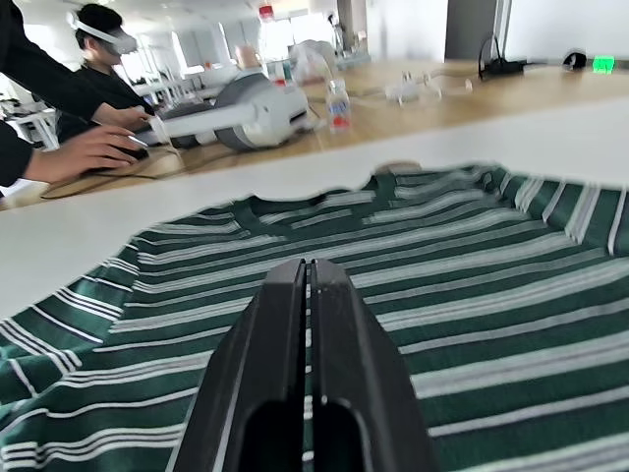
**Question:** Tell me how far into the scene the point at <228, 315> sits, measured from the camera.
Options: 335mm | 190mm
**Answer:** 190mm

**Question:** Find the distance between the striped cloth at <473, 274> and the camera.
Options: 360mm | 186mm
**Answer:** 186mm

**Question:** Of the point at <515, 296> and the point at <477, 356>, which has the smaller depth?
Options: the point at <477, 356> | the point at <515, 296>
**Answer:** the point at <477, 356>

